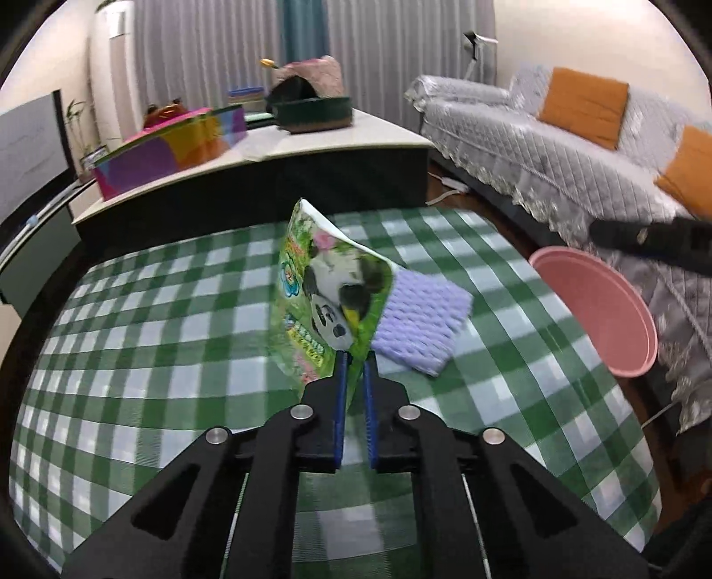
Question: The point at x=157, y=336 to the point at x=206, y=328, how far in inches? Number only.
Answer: 2.4

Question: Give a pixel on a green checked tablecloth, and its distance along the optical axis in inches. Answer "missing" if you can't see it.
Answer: x=155, y=338, 8.5 in

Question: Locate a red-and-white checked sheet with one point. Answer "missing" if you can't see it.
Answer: missing

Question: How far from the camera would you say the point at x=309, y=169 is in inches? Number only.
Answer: 12.4

